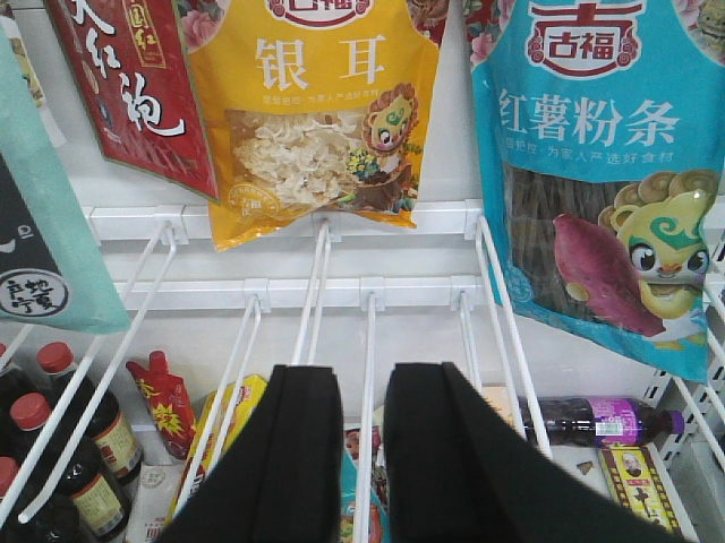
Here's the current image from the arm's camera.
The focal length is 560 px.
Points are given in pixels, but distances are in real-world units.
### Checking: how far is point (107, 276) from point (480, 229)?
34.5 centimetres

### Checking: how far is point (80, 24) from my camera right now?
39.7 centimetres

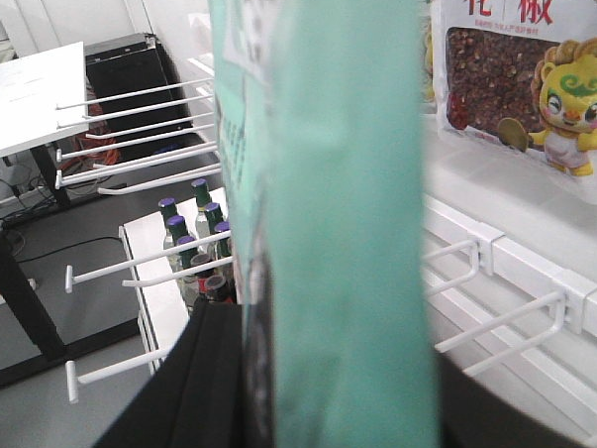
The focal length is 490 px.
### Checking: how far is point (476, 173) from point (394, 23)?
41.1 centimetres

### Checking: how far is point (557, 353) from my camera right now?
41.9 centimetres

